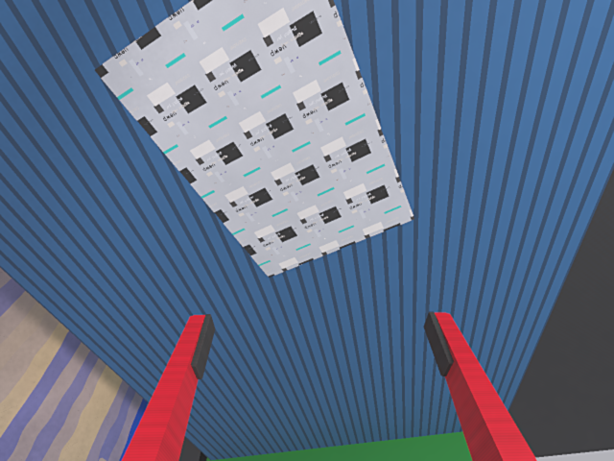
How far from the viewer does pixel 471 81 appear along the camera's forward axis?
294 millimetres

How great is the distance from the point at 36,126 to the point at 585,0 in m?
0.505

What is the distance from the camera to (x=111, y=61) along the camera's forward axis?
0.901 ft

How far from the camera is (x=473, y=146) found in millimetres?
333

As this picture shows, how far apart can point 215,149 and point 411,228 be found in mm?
251

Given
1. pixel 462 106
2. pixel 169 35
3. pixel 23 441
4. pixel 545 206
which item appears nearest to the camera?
pixel 169 35

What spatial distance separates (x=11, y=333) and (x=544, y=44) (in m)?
0.810

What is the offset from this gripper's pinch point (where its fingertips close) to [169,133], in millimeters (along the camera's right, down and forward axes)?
(-143, -130, 197)

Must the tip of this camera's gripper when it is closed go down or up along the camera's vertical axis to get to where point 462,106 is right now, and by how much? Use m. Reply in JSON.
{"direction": "up", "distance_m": 0.156}

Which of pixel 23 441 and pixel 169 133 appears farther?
pixel 23 441

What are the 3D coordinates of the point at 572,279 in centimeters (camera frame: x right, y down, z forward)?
(151.2, 28.2, 178.4)

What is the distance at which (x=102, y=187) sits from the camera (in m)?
0.348

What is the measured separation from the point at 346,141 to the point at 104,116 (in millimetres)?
239

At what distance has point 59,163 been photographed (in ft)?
1.081

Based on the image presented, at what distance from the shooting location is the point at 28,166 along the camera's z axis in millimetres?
330

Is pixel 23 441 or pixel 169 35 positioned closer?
pixel 169 35

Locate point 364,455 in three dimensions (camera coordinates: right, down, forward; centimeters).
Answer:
(14.4, 56.9, 79.2)

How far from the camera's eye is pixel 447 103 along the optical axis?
0.306m

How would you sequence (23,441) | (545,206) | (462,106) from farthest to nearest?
(23,441) > (545,206) > (462,106)

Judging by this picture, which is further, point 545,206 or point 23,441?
point 23,441

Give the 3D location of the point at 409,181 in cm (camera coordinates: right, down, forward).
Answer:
(11.6, -5.6, 35.6)

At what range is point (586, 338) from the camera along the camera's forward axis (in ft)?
7.040

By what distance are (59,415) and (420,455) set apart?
31.04 inches

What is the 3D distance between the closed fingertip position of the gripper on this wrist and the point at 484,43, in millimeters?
296

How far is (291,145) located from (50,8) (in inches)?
8.75

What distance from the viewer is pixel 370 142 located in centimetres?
32.7

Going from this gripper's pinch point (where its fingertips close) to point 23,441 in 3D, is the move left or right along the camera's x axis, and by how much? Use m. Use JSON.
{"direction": "left", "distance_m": 0.462}
